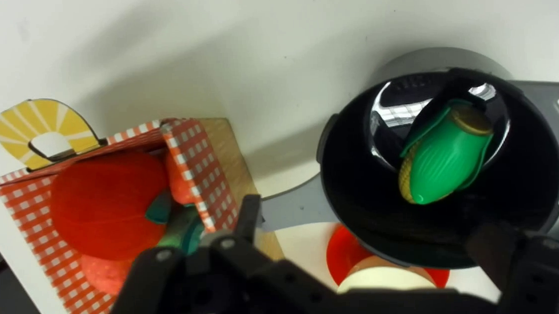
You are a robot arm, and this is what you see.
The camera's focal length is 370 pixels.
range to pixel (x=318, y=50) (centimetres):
26.4
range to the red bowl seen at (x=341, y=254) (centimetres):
30.5
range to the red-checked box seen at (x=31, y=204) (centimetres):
30.3
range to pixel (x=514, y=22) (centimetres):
22.0
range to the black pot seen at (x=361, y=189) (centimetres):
24.7
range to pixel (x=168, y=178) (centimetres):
27.2
